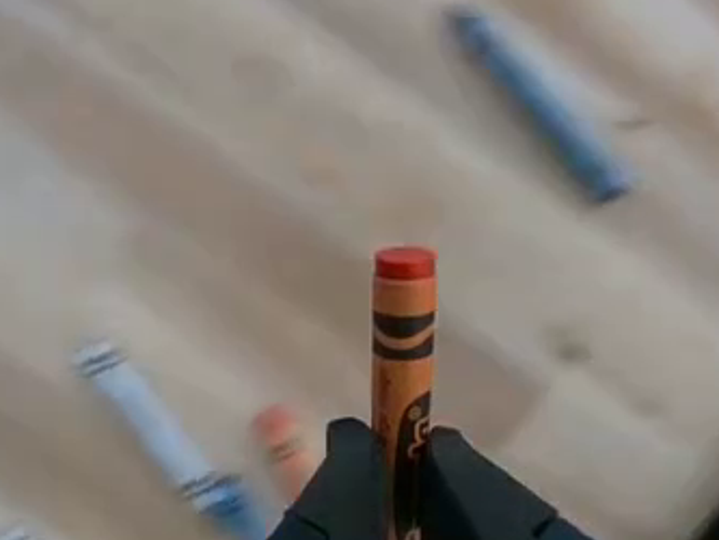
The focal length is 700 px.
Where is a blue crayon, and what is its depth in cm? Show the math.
Pixel: (597, 171)
Endpoints: (459, 7), (617, 195)
Apparent size = sqrt((617 - 459)**2 + (195 - 7)**2) = 246 px
Real size ~ 9.2 cm
Depth = focal length * real size / apparent size = 700 * 9.2 / 246 = 26.2 cm
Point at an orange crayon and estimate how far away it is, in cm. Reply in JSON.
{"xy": [404, 264], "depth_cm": 9.1}
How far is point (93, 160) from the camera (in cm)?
26.2
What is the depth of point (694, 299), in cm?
27.2
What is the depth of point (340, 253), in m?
0.27
